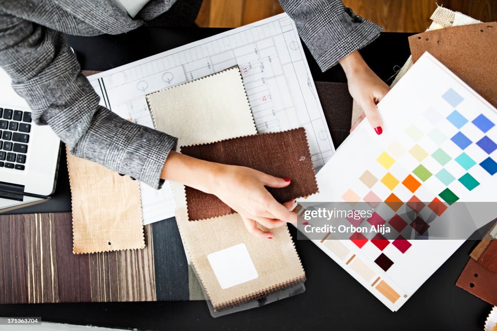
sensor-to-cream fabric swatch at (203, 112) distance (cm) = 78.7
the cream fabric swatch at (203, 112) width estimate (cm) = 14.7
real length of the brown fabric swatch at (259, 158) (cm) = 20.2
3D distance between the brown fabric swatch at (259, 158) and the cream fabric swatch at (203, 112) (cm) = 12.2
